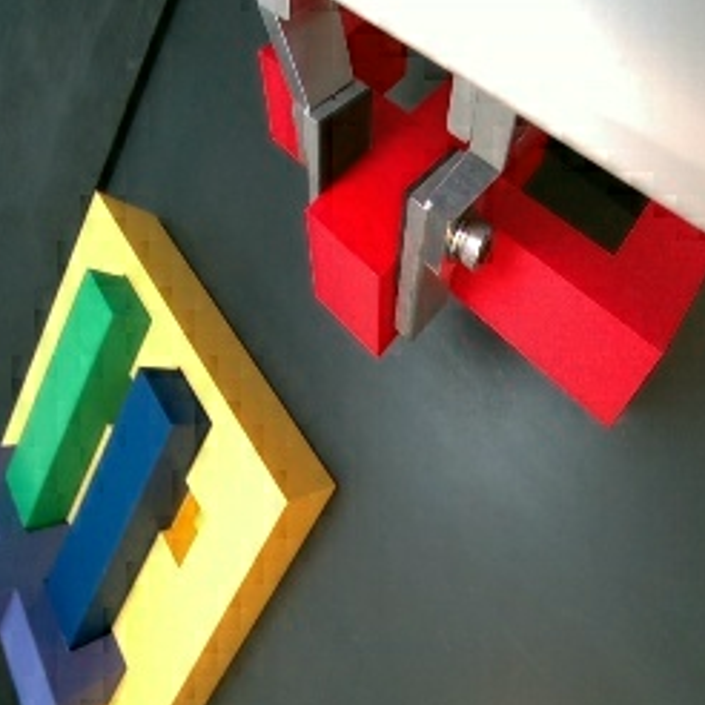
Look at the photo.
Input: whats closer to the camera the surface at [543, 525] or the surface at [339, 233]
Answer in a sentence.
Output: It's the surface at [339, 233].
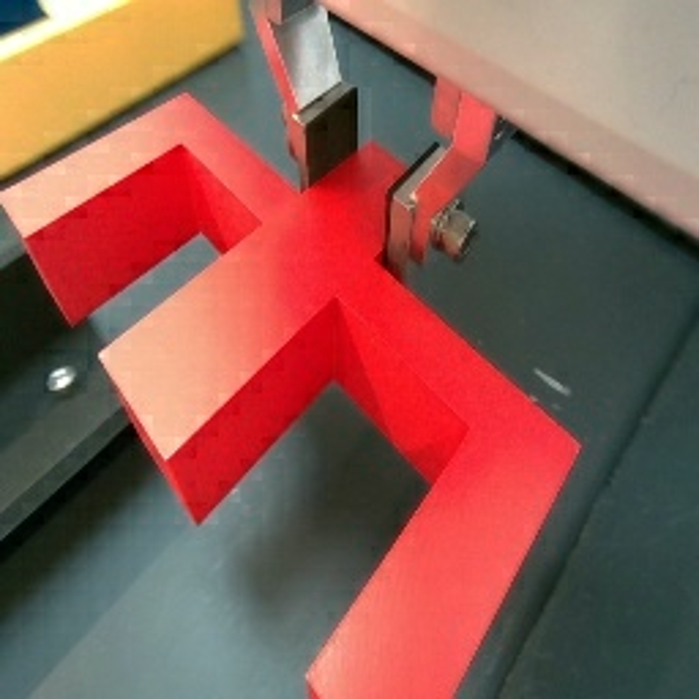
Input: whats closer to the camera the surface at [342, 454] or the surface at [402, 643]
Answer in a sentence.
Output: It's the surface at [402, 643].
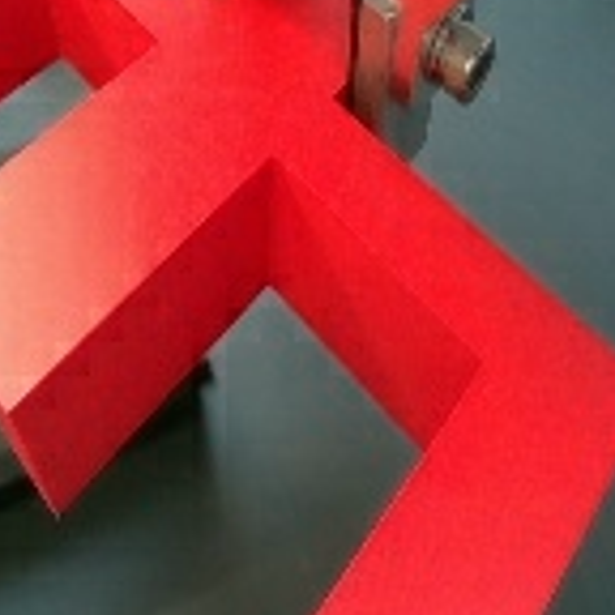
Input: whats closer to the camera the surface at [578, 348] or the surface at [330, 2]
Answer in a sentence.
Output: It's the surface at [578, 348].
